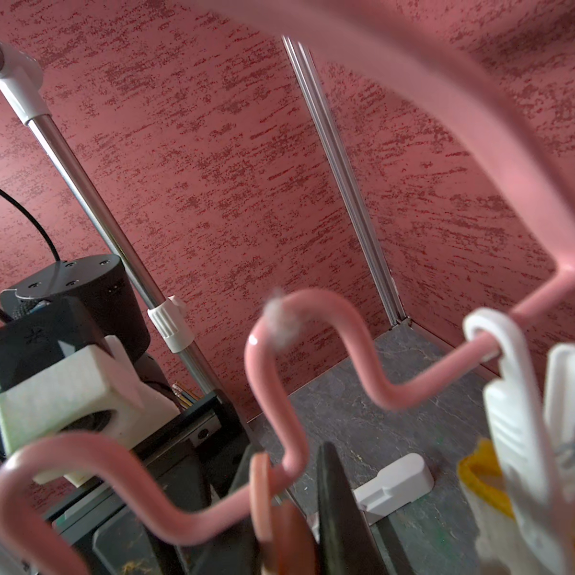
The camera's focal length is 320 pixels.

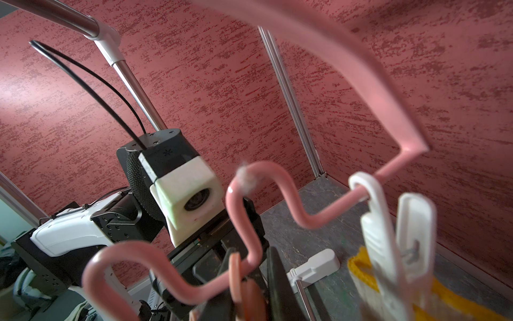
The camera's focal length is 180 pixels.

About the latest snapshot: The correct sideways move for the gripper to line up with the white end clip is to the right.
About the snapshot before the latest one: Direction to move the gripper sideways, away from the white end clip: right.
